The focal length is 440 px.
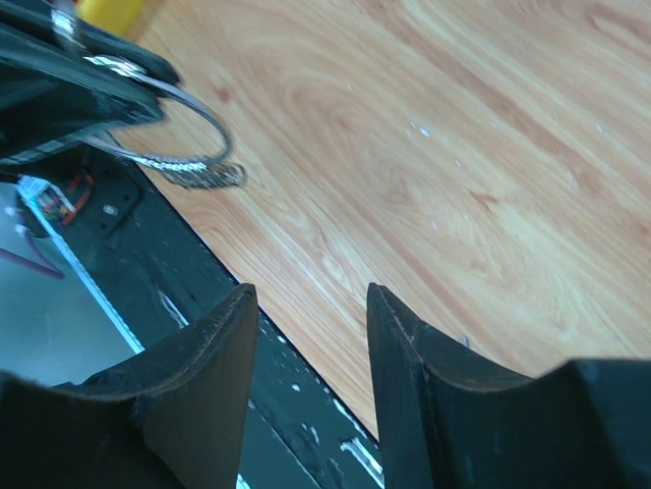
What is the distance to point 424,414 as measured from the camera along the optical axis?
7.1cm

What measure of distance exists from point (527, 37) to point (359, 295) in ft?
0.814

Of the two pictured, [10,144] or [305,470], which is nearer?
[10,144]

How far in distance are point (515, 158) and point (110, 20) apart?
1.361 feet

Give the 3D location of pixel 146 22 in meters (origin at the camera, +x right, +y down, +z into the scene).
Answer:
(-0.190, -0.236, 0.455)

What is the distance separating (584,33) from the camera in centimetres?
33.7

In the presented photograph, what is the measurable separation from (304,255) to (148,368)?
31.5 cm

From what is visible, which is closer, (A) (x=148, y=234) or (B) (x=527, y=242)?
(B) (x=527, y=242)

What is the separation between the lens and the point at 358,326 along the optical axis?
0.376 meters

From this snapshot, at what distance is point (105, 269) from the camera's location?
44.7cm

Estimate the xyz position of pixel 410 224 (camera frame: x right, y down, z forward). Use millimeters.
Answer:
(71, -17, 367)

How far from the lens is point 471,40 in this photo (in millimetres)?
360

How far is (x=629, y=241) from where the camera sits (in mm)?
323

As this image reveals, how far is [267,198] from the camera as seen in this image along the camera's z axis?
0.405m

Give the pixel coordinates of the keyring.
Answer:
(182, 130)

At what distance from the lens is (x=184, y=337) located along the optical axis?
97 millimetres

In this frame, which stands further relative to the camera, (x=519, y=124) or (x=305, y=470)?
(x=305, y=470)

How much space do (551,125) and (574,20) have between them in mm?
83
